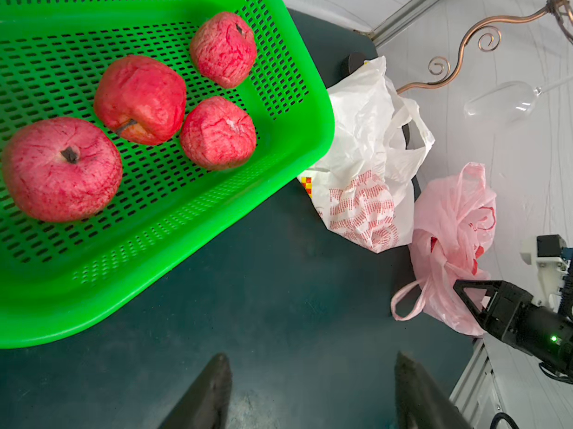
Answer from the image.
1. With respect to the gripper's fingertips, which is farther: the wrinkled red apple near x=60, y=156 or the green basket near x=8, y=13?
green basket
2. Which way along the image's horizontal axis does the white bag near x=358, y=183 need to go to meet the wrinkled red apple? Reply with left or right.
left
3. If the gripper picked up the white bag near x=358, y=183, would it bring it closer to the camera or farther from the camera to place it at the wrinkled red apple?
closer
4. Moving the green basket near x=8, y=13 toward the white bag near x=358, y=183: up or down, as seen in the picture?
down
